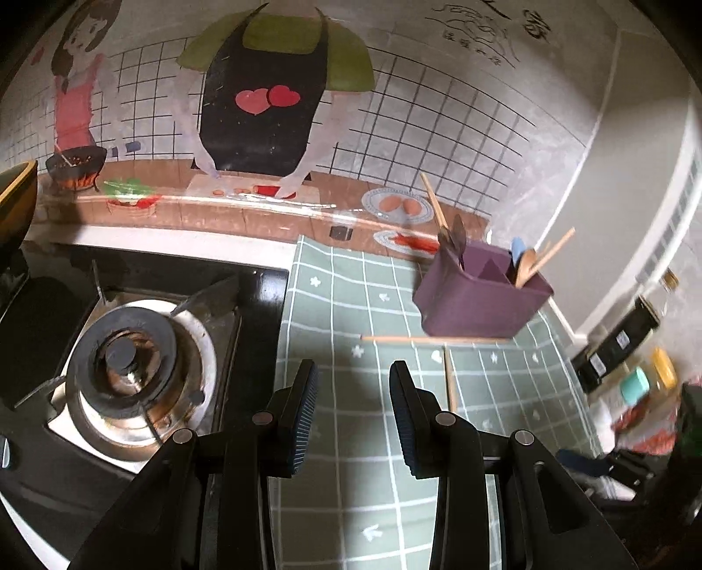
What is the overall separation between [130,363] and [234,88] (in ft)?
1.110

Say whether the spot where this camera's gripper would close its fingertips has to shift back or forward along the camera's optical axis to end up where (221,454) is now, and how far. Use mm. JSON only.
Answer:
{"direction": "back", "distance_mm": 68}

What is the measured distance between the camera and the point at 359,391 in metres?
0.258

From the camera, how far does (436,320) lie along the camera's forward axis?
0.322 metres

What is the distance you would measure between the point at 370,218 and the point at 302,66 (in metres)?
0.249

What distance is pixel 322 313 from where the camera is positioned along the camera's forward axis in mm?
317

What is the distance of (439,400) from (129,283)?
400 mm

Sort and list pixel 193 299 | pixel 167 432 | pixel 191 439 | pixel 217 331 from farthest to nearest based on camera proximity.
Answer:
pixel 217 331 > pixel 193 299 > pixel 167 432 > pixel 191 439

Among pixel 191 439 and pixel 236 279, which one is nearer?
pixel 191 439

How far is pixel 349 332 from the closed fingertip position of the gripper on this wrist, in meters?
0.180

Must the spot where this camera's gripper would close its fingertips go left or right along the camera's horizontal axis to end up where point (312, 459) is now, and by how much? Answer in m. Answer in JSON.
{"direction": "left", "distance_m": 0.033}

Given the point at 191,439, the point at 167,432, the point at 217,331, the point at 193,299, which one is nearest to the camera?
the point at 191,439

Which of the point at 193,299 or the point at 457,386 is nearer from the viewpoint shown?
the point at 193,299

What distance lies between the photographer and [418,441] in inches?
2.74

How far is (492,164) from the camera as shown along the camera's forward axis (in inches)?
13.52

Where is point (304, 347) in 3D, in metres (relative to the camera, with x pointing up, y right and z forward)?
(-0.053, -0.050, 0.273)

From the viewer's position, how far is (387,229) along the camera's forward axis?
0.411 metres

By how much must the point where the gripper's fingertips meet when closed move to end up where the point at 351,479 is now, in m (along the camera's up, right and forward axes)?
(-0.119, 0.000, 0.059)

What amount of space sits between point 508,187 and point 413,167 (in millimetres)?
173

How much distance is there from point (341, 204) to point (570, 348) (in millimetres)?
456

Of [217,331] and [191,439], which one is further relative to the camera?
[217,331]

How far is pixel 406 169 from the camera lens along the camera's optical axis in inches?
13.88

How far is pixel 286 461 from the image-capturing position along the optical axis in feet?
0.204

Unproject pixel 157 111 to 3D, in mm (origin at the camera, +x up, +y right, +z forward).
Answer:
(265, -279, 240)

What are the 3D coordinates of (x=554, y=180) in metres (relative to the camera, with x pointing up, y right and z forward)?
(0.211, 0.366, 0.354)

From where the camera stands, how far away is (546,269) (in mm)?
430

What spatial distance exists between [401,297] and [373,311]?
0.057 meters
